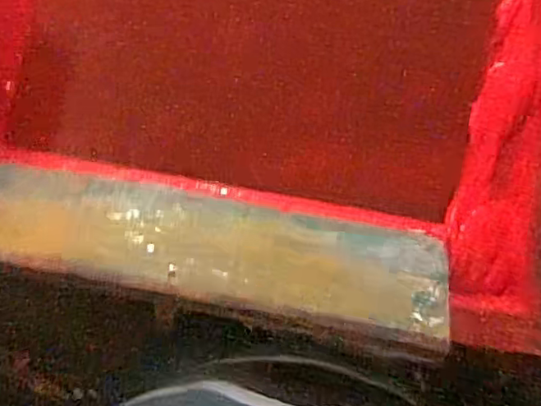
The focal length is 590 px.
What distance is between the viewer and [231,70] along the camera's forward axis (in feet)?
1.869

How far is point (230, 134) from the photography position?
0.575 m

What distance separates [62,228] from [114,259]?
5.0 centimetres

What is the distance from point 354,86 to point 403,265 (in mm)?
187

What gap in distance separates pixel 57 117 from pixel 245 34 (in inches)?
7.60

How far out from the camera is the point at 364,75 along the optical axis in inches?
21.77

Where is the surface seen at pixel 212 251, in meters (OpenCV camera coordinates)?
(-0.044, 0.036, 0.441)

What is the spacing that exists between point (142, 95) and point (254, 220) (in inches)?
7.32

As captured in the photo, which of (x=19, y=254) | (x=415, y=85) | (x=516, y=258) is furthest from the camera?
(x=415, y=85)

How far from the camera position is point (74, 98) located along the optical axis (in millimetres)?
533

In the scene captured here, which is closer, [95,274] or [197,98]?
[95,274]

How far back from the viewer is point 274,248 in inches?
17.69

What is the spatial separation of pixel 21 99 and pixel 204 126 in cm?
16.9

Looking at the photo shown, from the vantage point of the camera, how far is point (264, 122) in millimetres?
574

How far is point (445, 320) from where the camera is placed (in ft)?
1.393

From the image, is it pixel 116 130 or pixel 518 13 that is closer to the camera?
pixel 518 13

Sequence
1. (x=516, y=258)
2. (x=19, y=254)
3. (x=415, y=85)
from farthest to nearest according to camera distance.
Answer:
(x=415, y=85), (x=516, y=258), (x=19, y=254)

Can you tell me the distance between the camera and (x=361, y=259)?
17.94 inches

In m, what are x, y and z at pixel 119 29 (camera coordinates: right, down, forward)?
(-0.141, -0.161, 0.541)

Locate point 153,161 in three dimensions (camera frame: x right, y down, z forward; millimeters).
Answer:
(-113, -40, 564)

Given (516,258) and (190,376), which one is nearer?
(190,376)

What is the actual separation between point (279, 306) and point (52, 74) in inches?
11.59

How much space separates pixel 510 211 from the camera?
0.478 m
